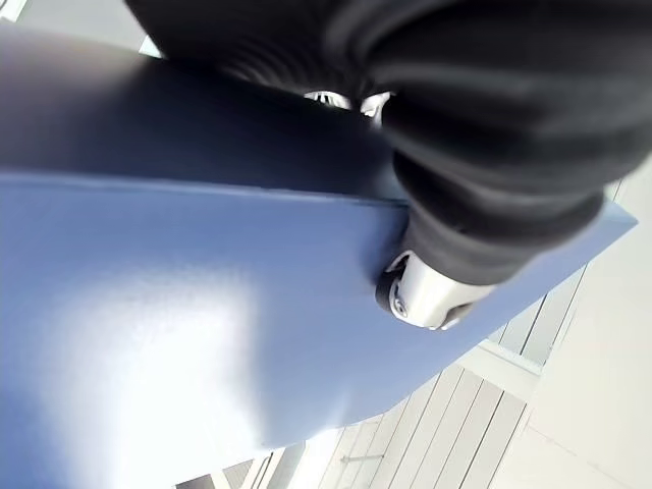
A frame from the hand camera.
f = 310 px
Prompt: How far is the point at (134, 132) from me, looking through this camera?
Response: About 5.8 centimetres.

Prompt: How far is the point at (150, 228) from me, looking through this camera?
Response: About 5.7 centimetres.

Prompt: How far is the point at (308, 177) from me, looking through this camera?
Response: About 6.9 centimetres.

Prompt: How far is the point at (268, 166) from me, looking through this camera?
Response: About 6.7 centimetres.

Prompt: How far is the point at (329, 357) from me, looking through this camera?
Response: About 14.0 centimetres.

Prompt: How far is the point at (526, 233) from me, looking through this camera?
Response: About 6.1 centimetres.

